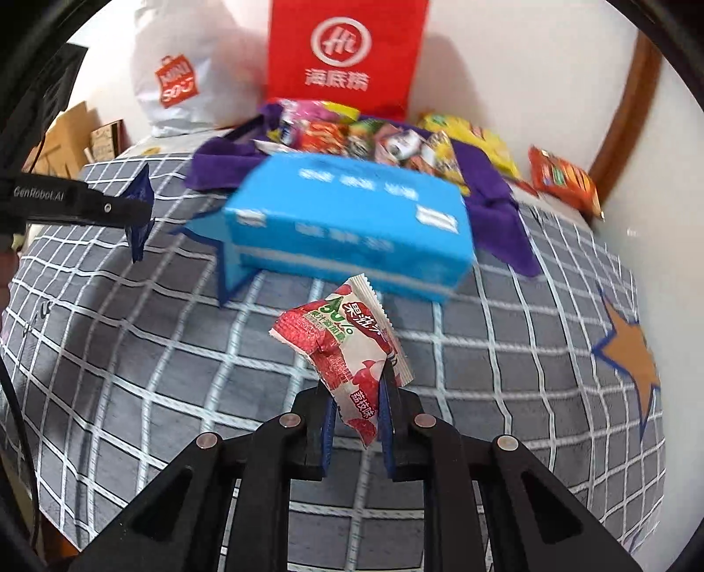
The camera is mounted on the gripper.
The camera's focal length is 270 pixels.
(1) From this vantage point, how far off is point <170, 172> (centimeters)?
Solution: approx. 24.9 centimetres
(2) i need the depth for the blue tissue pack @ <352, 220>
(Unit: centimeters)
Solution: approx. 14.6 centimetres
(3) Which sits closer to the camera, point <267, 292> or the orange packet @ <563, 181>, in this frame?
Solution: point <267, 292>
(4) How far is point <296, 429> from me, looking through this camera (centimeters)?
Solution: approx. 7.2 centimetres
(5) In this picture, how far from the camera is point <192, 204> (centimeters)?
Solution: approx. 22.3 centimetres
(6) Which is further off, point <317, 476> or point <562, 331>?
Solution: point <562, 331>
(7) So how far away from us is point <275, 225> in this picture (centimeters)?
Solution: approx. 15.0 centimetres
